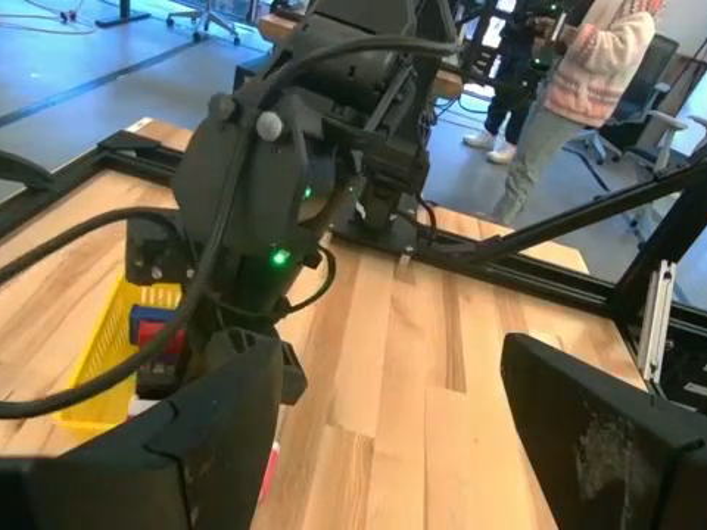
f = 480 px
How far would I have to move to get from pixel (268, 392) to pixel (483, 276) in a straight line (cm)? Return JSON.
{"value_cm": 59.0}

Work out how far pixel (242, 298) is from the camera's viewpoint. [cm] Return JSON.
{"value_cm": 27.2}

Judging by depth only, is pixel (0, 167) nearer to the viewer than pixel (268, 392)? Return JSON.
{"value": false}

